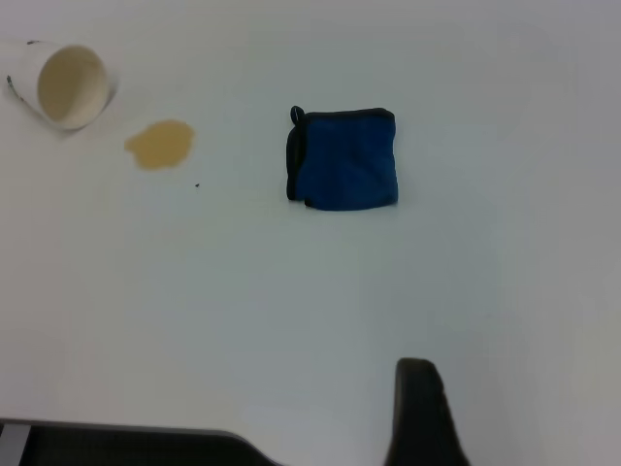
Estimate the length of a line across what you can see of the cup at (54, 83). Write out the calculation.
Real size ≈ 8.2 cm
Edges: (54, 44), (54, 125)
Size in pixels = 125 - 44 = 81 px
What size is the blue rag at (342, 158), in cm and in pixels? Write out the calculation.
Real size ≈ 10.8 cm
Edges: (286, 158), (393, 158)
Size in pixels = 393 - 286 = 107 px
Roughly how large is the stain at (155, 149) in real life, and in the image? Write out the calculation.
Real size ≈ 7.1 cm
Edges: (136, 162), (191, 127)
Size in pixels = √((191 - 136)² + (162 - 127)²) = 65 px
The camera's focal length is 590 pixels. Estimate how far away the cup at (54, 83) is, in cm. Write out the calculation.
Depth = focal length · real size / size in pixels = 590 · 8.2 / 81 = 59.7 cm
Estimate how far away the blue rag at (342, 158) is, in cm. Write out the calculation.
Depth = focal length · real size / size in pixels = 590 · 10.8 / 107 = 59.6 cm
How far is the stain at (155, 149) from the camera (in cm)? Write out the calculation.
Depth = focal length · real size / size in pixels = 590 · 7.1 / 65 = 64.4 cm
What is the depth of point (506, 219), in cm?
55.9
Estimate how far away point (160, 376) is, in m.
0.505
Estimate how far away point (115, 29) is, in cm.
74.7
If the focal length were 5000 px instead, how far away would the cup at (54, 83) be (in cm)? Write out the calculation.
Depth = focal length · real size / size in pixels = 5000 · 8.2 / 81 = 506.2 cm
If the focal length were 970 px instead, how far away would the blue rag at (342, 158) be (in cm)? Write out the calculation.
Depth = focal length · real size / size in pixels = 970 · 10.8 / 107 = 97.9 cm
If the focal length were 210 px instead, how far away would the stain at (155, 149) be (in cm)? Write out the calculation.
Depth = focal length · real size / size in pixels = 210 · 7.1 / 65 = 22.9 cm
